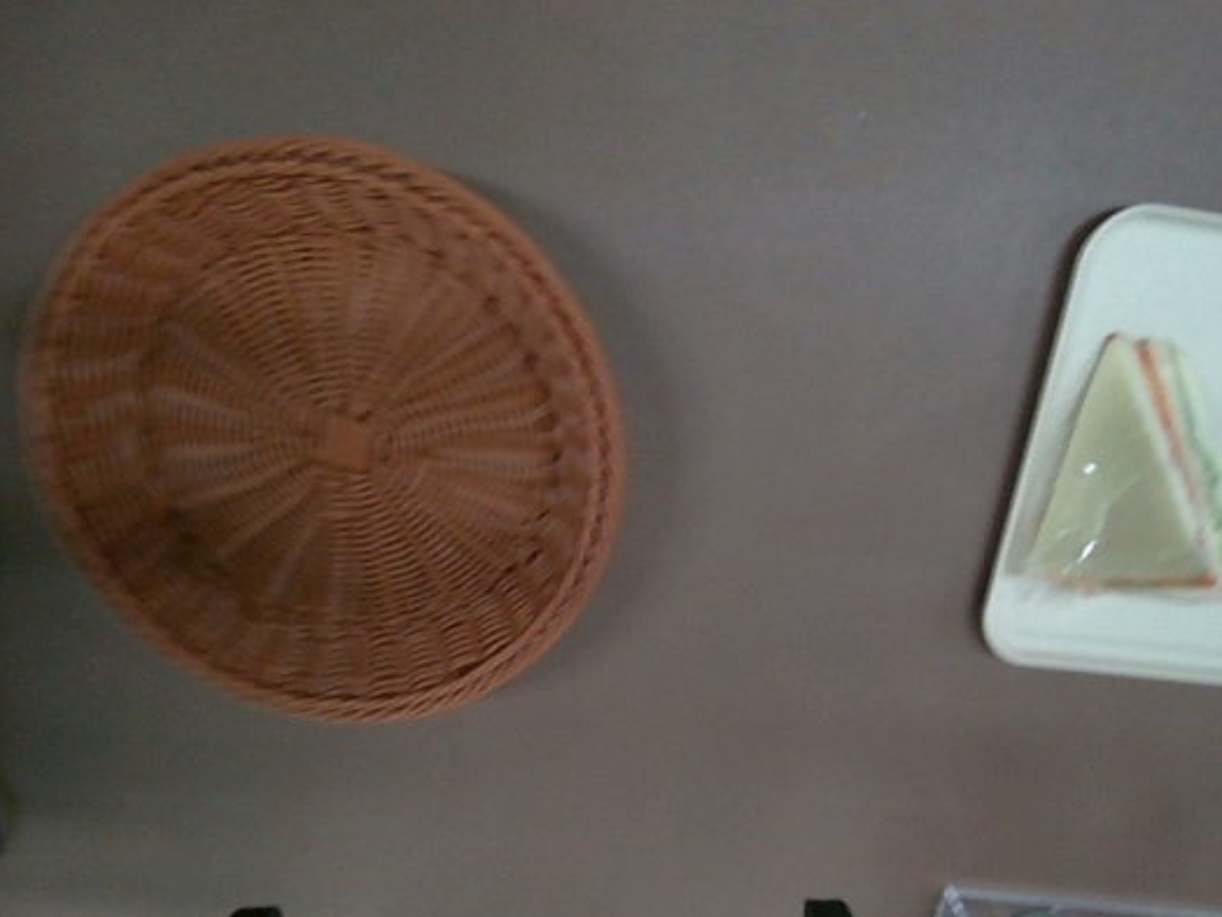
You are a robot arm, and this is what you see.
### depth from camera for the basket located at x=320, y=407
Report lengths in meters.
0.484 meters

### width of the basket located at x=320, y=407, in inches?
11.4 inches

